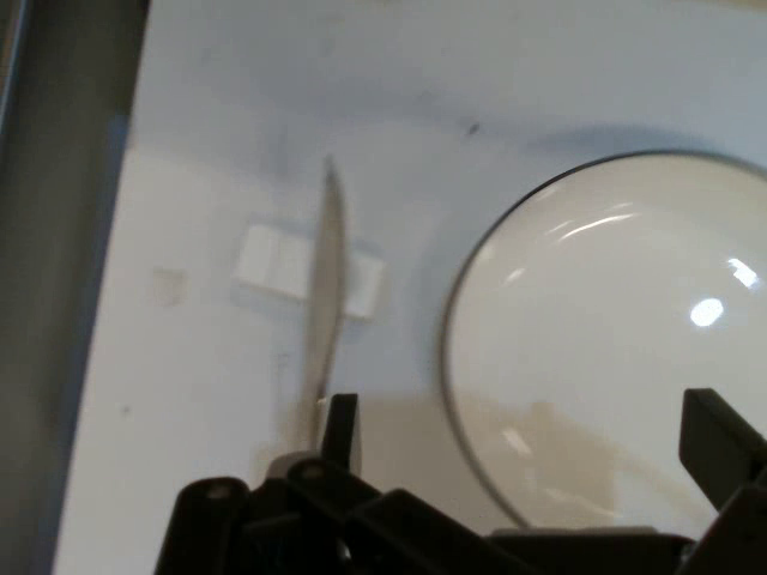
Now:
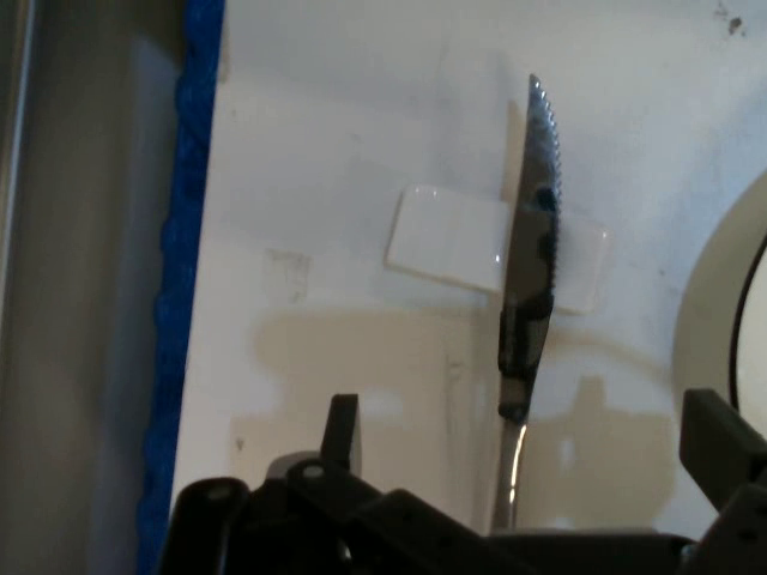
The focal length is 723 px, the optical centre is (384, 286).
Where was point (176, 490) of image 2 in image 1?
[79, 444]
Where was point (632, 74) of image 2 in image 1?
[405, 154]
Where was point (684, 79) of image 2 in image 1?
[439, 158]
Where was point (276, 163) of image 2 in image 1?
[165, 207]
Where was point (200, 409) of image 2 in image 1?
[100, 383]
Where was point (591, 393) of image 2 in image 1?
[371, 375]
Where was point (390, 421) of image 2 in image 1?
[233, 394]
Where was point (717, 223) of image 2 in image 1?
[457, 257]
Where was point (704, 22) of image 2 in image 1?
[452, 120]
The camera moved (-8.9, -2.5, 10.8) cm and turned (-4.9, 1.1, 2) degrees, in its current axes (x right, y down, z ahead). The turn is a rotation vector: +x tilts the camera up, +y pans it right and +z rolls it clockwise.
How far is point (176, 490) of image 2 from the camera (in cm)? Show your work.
Same point in image 1: (79, 444)
Lens distortion: small
With the camera's turn undone = (79, 444) rotated by (4.9, -1.1, -2) degrees = (72, 392)
Parallax in x = 72 − 176 = -104 px
Pixels from centre = 72 − 384 = -312 px
Depth = (focal length × move right − pixels from centre × move ahead) / parallax = (723 × (-8.9) − (-312) × 10.8) / (-104) = (-6434.7 − (-3369.6)) / (-104) = -3065.1 / (-104) = 29.5 cm
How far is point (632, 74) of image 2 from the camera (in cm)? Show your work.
Same point in image 1: (405, 154)
Lens distortion: small
With the camera's turn undone = (405, 154) rotated by (4.9, -1.1, -2) degrees = (386, 89)
Parallax in x = 386 − 632 = -246 px
Pixels from centre = 386 − 384 = 2 px
Depth = (focal length × move right − pixels from centre × move ahead) / parallax = (723 × (-8.9) − 2 × 10.8) / (-246) = (-6434.7 − 21.6) / (-246) = -6456.3 / (-246) = 26.2 cm
